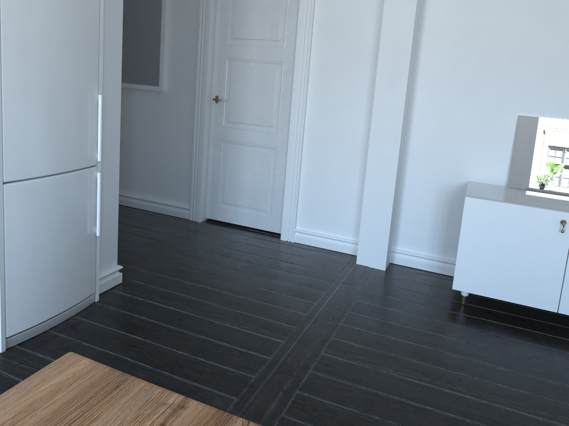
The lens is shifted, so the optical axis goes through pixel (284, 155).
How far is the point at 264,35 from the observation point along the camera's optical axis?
408 centimetres

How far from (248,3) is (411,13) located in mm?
1415

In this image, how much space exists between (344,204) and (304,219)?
0.37 metres

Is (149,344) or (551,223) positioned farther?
(551,223)

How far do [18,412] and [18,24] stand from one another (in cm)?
174

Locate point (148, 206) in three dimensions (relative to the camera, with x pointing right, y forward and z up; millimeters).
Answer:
(-1297, 4670, -490)

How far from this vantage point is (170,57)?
4397 millimetres

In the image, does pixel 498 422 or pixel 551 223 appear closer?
pixel 498 422

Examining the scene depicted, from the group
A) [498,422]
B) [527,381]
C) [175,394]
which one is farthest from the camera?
[527,381]

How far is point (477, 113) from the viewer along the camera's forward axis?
3.47m

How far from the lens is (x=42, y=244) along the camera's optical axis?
241 centimetres

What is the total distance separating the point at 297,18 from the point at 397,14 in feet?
2.88

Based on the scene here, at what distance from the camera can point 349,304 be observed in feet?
10.1

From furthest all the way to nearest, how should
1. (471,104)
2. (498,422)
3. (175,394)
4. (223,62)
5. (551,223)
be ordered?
(223,62) → (471,104) → (551,223) → (498,422) → (175,394)

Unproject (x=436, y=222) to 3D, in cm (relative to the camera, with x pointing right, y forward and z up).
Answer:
(114, 367, -51)

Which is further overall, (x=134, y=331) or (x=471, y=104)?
(x=471, y=104)

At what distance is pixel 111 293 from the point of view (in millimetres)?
2971

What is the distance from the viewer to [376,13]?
12.0 ft

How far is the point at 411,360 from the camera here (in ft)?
8.24

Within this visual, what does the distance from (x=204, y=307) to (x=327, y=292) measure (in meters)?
0.83

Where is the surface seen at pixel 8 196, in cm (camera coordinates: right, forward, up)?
(-125, 222, -19)

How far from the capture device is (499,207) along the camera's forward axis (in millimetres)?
2964

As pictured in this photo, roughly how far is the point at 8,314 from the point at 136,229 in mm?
1842
